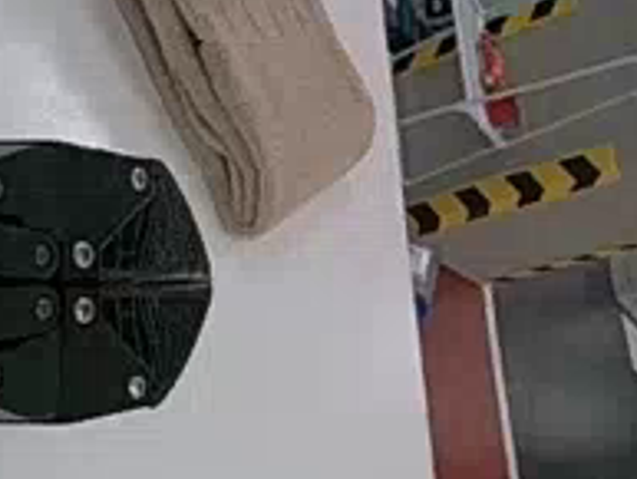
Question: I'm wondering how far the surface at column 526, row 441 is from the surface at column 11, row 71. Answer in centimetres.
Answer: Around 326.5 cm.

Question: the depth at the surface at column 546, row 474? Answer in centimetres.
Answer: Depth: 334.5 cm.

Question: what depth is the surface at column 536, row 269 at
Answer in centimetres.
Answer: Roughly 298.9 cm.

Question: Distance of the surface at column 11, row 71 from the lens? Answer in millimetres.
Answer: About 358 mm from the camera.

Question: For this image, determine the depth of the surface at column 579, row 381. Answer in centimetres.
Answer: Looks like 441.5 cm.

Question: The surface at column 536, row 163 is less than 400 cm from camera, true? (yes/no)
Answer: Yes

